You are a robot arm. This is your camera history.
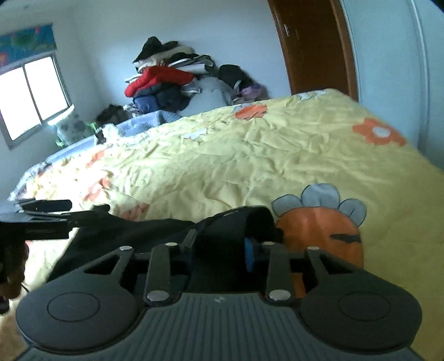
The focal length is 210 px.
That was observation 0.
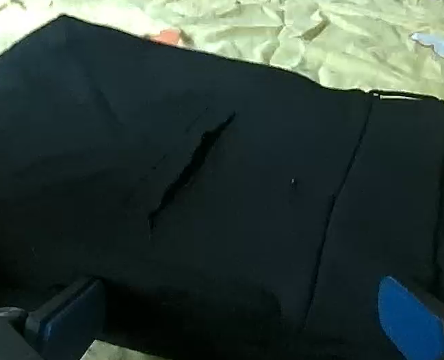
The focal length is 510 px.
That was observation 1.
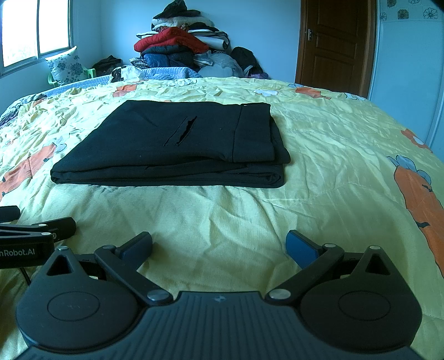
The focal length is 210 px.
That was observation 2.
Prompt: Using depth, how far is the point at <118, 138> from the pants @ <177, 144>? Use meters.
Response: Best guess: 0.09 meters.

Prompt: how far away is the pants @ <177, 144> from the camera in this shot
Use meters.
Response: Its depth is about 0.21 meters.

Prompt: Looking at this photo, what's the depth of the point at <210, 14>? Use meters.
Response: Depth: 1.73 meters.

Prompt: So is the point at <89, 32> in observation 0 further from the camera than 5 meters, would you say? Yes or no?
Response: No.

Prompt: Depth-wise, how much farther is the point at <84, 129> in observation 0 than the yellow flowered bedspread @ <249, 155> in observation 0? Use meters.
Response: The gap is 1.68 meters.

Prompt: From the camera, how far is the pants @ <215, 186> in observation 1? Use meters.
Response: It's about 0.20 meters away.

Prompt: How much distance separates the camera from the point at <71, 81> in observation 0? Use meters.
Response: That's 2.02 meters.

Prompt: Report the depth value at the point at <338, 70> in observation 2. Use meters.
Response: It's 1.80 meters away.

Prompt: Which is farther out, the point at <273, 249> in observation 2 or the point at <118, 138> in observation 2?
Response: The point at <118, 138> in observation 2, by depth.

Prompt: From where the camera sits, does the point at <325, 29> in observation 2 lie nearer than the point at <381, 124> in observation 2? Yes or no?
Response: No.

